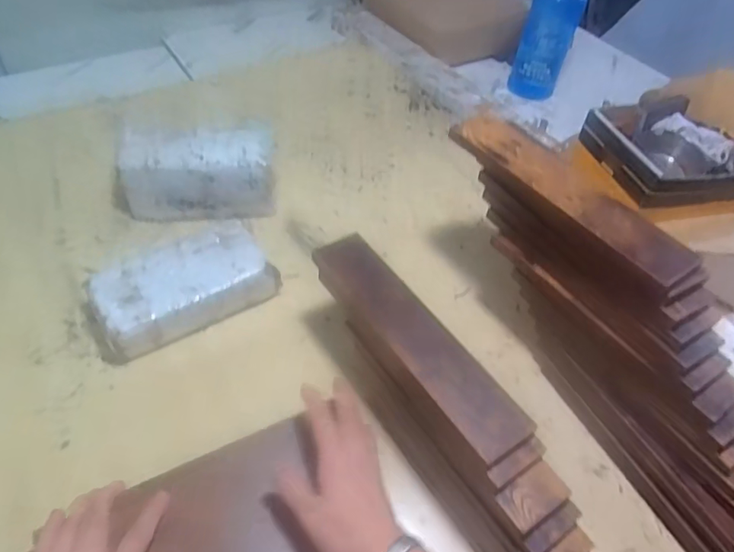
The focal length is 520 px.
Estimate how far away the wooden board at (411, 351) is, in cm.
50.4
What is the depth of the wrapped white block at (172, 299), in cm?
65.0
